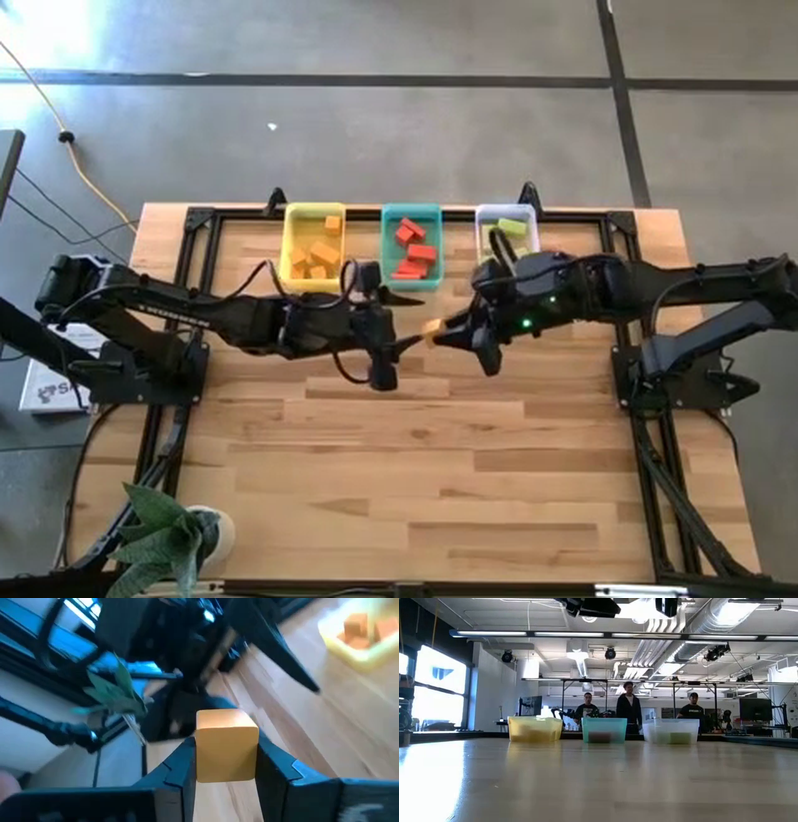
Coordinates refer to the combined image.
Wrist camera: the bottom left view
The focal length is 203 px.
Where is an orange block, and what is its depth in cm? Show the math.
Pixel: (227, 746)
Endpoints: (196, 745), (257, 745)
Size in the image = 257 - 196 = 61 px
True size ~ 2.9 cm
Depth = focal length * true size / size in the image = 203 * 2.9 / 61 = 9.7 cm
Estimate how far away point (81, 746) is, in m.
0.770
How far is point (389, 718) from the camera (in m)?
0.326
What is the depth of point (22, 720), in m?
0.590
